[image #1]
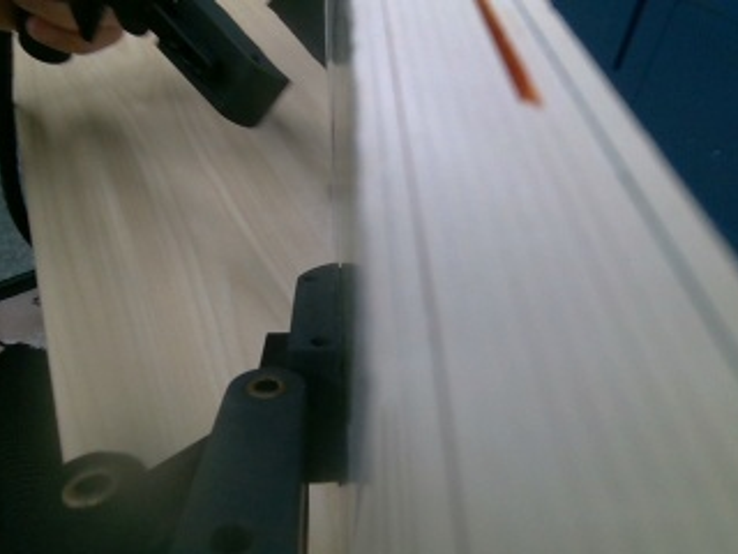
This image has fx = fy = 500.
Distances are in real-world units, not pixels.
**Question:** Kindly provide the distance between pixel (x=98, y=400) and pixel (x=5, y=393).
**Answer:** 105 mm

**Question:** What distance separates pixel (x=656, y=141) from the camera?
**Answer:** 169 mm

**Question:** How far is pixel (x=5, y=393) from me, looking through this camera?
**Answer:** 223 mm

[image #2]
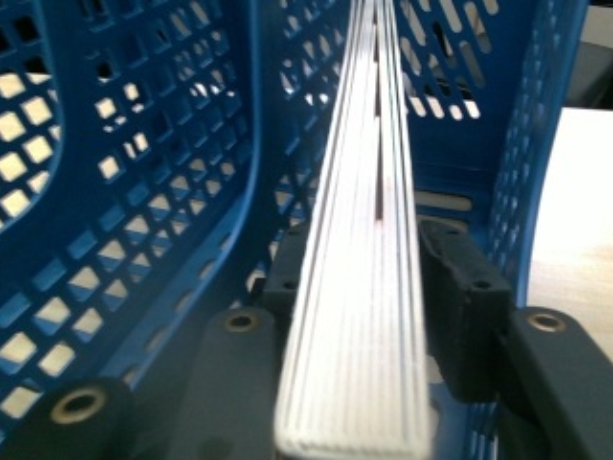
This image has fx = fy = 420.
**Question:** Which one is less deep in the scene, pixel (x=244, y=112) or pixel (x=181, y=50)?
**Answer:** Pixel (x=181, y=50)

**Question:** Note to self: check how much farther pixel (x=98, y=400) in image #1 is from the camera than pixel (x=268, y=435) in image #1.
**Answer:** 97 mm

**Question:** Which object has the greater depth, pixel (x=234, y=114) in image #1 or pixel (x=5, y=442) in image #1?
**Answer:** Pixel (x=5, y=442) in image #1

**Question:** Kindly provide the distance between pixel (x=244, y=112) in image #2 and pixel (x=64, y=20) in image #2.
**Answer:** 133 mm

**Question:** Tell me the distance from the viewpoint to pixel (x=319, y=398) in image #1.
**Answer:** 78 mm

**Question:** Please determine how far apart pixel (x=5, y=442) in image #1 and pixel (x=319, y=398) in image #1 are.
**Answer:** 201 mm

